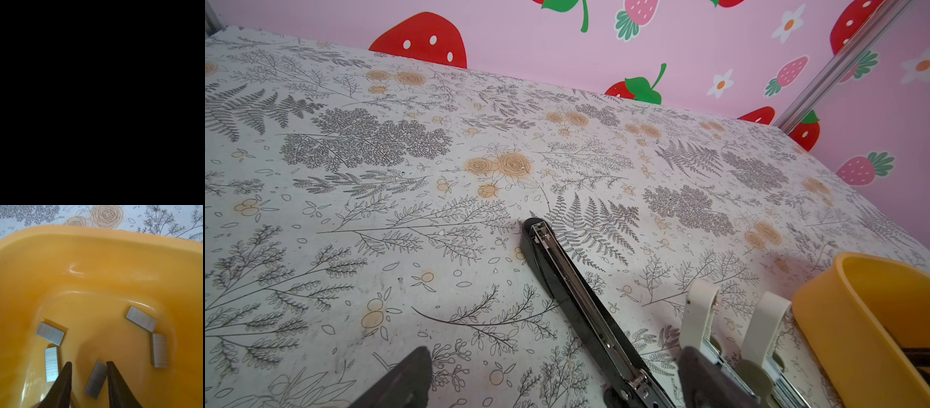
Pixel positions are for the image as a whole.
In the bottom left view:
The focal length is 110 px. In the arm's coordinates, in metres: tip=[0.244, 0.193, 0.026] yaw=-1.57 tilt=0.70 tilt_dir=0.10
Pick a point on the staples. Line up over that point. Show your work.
Staples: at (50, 334)
Where the gripper would land: (89, 364)
Error right in the image ≈ -0.037 m
Error up in the image ≈ 0.026 m
Image right, in the arm's axes = (cos(yaw), sin(yaw)) = (cos(-1.57), sin(-1.57)) = (0.001, -1.000)
Image up, in the arm's axes = (-sin(yaw), cos(yaw)) = (1.000, 0.001)
Move = error right × image right + error up × image up = -0.037 × (0.001, -1.000) + 0.026 × (1.000, 0.001) = (0.026, 0.037) m
Goal = tip + move = (0.244, 0.193) + (0.026, 0.037) = (0.270, 0.230) m
Length of the move = √(0.026² + 0.037²) = 0.045 m
Lined up before moving (within 0.02 m)? 0.045 ≥ 0.02, so no
